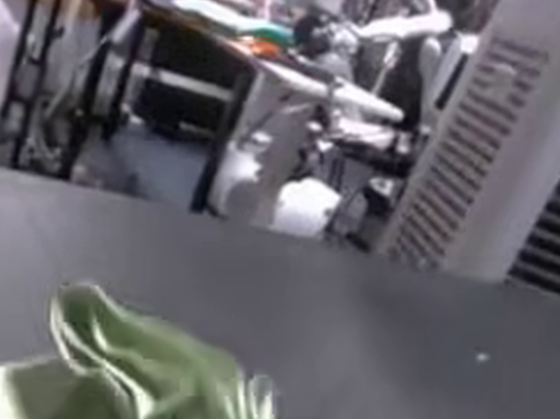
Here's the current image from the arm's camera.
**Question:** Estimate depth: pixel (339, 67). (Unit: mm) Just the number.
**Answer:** 2781

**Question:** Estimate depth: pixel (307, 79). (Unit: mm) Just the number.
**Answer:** 1724

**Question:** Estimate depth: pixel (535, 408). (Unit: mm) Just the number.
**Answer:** 585

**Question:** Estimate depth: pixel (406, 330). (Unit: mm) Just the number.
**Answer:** 622

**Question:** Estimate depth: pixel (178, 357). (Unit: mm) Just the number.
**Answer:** 255

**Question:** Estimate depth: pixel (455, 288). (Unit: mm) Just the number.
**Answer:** 774

